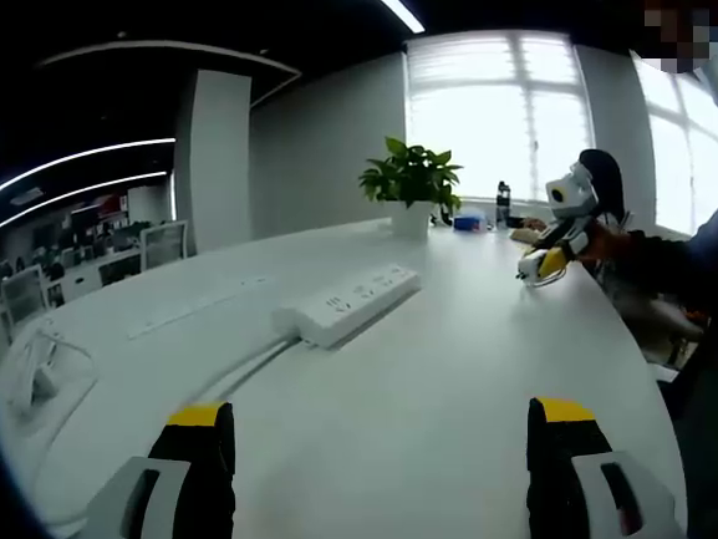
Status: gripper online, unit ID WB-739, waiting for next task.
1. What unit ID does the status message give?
WB-739
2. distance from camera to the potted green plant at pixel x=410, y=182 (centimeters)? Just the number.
84.4
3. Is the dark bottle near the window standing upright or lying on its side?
Standing upright
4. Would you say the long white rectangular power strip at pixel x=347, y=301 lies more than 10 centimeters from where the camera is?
yes
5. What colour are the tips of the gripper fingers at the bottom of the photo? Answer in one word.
Yellow
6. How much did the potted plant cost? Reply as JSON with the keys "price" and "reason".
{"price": null, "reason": "The photo can't show what the plant cost."}
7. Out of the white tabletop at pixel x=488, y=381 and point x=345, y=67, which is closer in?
white tabletop at pixel x=488, y=381
